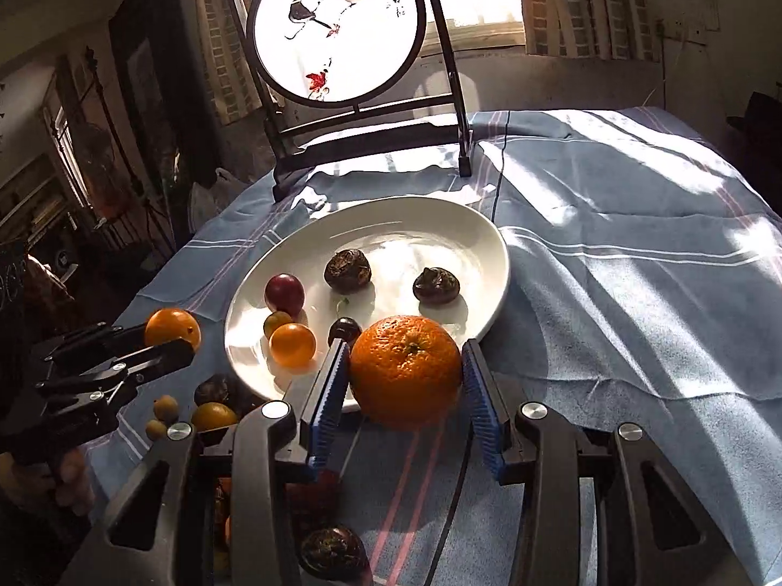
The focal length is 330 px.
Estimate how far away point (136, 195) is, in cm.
170.4
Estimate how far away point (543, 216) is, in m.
0.345
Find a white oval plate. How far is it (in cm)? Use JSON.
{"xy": [408, 233], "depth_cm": 34.9}
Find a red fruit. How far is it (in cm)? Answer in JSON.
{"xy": [285, 294], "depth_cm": 28.2}
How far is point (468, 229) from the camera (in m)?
0.309
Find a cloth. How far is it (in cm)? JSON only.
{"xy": [663, 304], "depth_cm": 20.9}
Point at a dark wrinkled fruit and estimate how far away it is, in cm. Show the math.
Location: (348, 269)
Endpoints: (327, 282), (367, 260)
Size in the image = sqrt((367 - 327)^2 + (282 - 260)^2) = 46 px
Physical size ≈ 4.2 cm
Distance = focal length * physical size / size in the image = 330 * 4.2 / 46 = 30.1 cm
